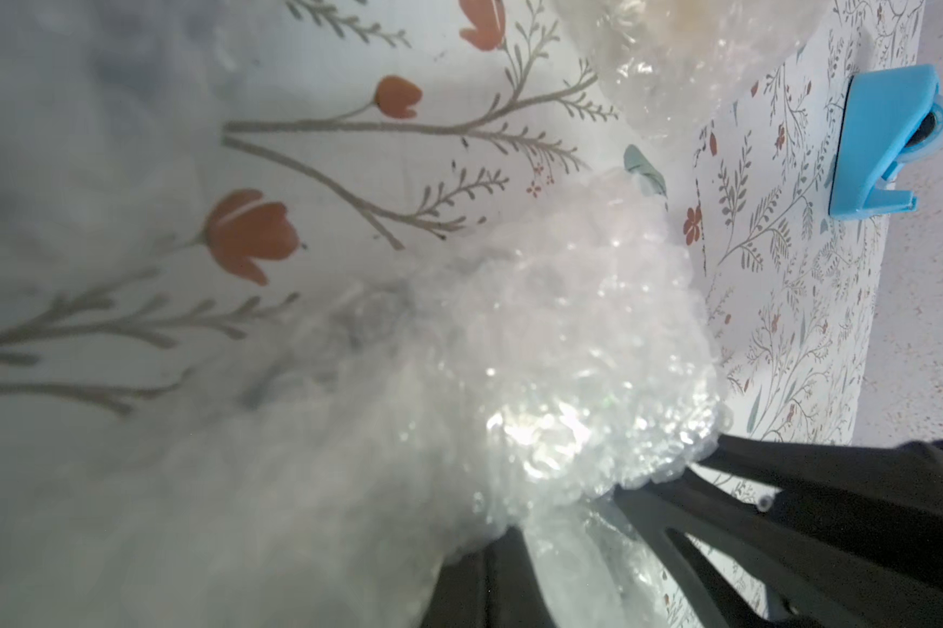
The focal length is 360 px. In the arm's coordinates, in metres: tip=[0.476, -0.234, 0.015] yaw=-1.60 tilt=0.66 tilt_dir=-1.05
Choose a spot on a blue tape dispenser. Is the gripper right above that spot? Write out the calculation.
Blue tape dispenser: at (877, 148)
Spot straight below the gripper: (485, 486)
Gap right in the image ≈ 0.368 m
Gap up in the image ≈ 0.133 m
Image right, in the arm's axes = (cos(yaw), sin(yaw)) = (cos(-1.60), sin(-1.60)) = (-0.029, -1.000)
Image up, in the arm's axes = (-sin(yaw), cos(yaw)) = (1.000, -0.029)
Move = gap right · image right + gap up · image up = 0.368 · (-0.029, -1.000) + 0.133 · (1.000, -0.029) = (0.122, -0.372) m
Target = tip + move = (0.476, -0.234) + (0.122, -0.372) = (0.598, -0.606) m
Length of the move = √(0.122² + (-0.372)²) = 0.391 m
Lined up (within 0.02 m)? 0.391 ≥ 0.02, so no
